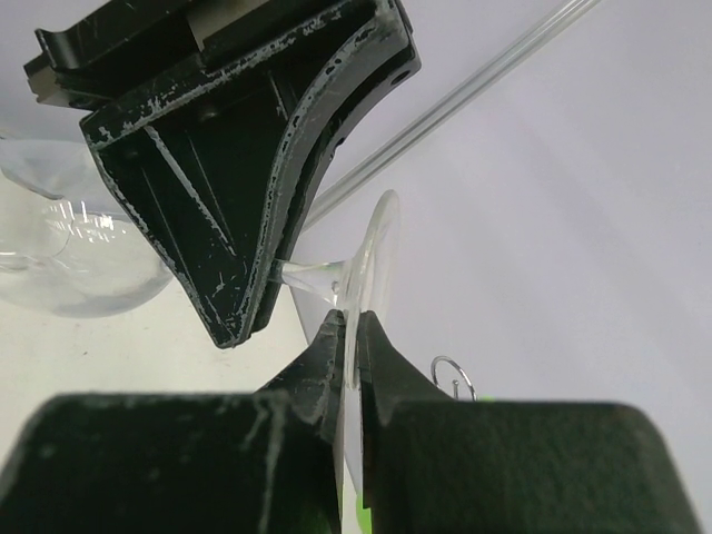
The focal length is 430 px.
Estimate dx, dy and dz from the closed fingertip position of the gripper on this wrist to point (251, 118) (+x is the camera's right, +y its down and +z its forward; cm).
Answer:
(-3.0, -6.2, -2.2)

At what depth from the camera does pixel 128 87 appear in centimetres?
12.5

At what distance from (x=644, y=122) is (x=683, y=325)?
312mm

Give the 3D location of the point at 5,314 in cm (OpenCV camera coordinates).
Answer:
(-35.2, 4.4, 42.8)

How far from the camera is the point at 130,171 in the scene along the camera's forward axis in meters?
0.137

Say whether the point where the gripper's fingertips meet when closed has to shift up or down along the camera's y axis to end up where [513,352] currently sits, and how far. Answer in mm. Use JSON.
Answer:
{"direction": "down", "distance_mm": 110}

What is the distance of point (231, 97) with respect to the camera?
12.4 centimetres

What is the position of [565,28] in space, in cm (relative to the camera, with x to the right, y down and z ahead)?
(37.2, -43.2, 76.6)

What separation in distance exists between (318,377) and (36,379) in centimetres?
45.6

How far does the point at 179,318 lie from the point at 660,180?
2.369 feet

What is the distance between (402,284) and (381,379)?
727 millimetres

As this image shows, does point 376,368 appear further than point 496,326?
No

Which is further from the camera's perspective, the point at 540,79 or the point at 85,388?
the point at 540,79

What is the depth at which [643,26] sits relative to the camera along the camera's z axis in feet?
2.288

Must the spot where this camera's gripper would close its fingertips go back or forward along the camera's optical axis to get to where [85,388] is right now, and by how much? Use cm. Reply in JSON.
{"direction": "forward", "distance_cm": 29.9}

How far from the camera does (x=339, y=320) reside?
0.131 m

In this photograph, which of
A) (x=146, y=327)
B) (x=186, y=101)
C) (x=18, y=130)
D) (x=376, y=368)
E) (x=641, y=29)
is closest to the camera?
(x=376, y=368)

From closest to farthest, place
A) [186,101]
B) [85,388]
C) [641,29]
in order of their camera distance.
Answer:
[186,101] < [85,388] < [641,29]

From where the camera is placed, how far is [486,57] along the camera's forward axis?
805 millimetres

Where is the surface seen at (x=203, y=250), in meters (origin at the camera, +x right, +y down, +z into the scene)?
(-0.052, -0.006, 0.144)

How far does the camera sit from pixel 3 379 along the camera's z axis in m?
0.394

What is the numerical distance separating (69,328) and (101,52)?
459 millimetres

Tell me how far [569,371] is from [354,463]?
1.274 feet

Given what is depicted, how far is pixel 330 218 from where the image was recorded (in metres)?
0.959

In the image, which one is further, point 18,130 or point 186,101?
point 18,130

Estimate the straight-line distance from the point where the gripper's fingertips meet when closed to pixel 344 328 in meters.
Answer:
0.026

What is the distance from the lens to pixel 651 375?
568 millimetres
